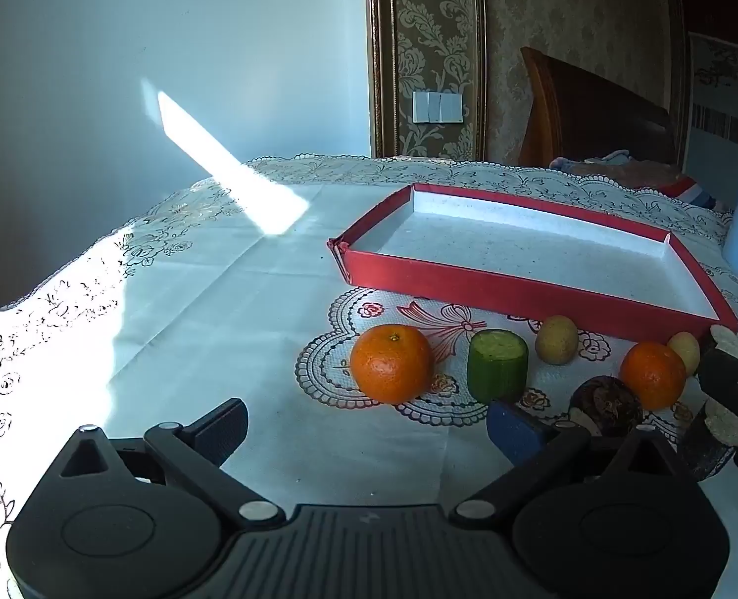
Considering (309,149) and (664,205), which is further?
(309,149)

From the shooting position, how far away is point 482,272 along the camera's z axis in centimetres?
23.1

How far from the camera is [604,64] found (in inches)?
49.25

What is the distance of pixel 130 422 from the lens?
0.541 ft

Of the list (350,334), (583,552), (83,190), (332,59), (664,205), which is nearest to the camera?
(583,552)

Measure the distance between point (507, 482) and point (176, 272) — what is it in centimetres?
33.0

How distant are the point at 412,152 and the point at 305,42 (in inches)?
16.37

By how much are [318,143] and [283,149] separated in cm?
8.7

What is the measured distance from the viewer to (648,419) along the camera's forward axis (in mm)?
160

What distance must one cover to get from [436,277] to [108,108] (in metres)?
0.84

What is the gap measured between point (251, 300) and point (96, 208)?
2.403 ft

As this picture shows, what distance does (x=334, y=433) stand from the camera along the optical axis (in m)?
0.17

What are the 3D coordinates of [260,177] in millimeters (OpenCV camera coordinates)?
(-191, -217, 614)

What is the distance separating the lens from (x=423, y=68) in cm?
84.8

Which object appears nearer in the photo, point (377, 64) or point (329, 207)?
point (329, 207)

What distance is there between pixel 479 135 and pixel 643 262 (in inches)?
34.12

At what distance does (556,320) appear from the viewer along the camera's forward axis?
0.20 m

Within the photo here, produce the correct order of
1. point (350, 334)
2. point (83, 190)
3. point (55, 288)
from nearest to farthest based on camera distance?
point (350, 334) → point (55, 288) → point (83, 190)

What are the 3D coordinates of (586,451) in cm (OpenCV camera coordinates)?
(5.6, 3.8, 7.7)

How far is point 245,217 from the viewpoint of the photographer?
1.404ft

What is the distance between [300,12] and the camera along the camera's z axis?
2.241 ft

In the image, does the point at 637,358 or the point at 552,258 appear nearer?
the point at 637,358

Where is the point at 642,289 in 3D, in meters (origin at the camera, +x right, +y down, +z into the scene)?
(0.247, -0.011, 0.269)
